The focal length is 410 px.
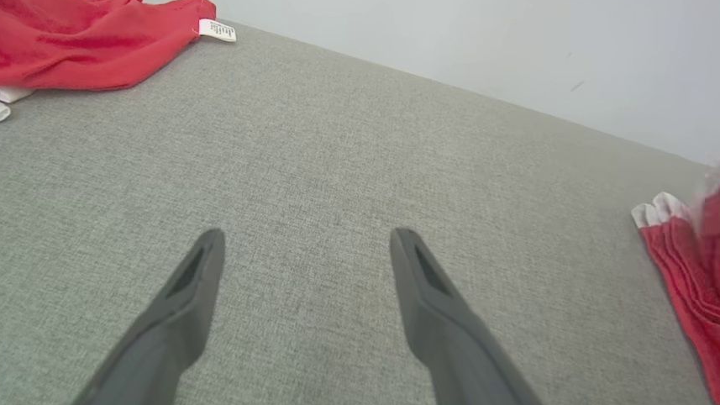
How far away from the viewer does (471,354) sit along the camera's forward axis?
74 mm

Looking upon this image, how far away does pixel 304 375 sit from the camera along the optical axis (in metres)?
0.16

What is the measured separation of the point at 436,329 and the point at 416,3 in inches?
22.43

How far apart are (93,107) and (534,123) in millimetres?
362

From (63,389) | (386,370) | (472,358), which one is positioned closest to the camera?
(472,358)

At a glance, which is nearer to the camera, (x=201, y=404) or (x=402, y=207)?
(x=201, y=404)

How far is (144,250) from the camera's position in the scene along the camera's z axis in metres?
0.17

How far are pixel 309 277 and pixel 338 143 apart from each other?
0.11 metres

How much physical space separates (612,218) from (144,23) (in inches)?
14.95

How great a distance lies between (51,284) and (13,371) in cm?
3.8

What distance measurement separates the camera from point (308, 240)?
204 millimetres

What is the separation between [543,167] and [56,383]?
1.063 feet

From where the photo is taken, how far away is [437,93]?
0.40 metres

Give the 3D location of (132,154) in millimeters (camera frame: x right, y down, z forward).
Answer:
(-128, -28, 217)

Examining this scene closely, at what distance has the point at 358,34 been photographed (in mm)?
596

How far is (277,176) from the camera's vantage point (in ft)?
0.76

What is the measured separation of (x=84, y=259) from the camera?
163 millimetres

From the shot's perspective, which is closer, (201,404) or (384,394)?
(201,404)

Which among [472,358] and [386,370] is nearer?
[472,358]

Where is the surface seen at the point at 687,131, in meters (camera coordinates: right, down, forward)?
(0.456, -0.098, 0.631)

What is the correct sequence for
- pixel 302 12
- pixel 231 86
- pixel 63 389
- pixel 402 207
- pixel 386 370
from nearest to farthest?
pixel 63 389 < pixel 386 370 < pixel 402 207 < pixel 231 86 < pixel 302 12

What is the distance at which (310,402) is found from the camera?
14.9cm

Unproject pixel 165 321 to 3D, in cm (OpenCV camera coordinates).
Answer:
(-3.6, 2.2, 7.1)
